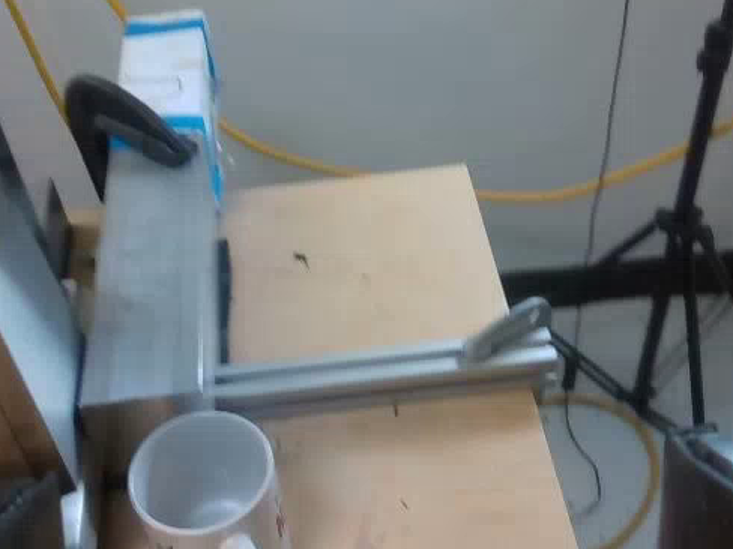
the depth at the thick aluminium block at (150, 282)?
About 64.3 cm from the camera.
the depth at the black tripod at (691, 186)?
About 125.3 cm from the camera.
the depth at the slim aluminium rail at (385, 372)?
About 63.2 cm from the camera.
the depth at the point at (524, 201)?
About 154.7 cm from the camera.
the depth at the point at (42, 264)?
About 55.8 cm from the camera.
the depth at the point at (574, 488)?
About 147.2 cm from the camera.
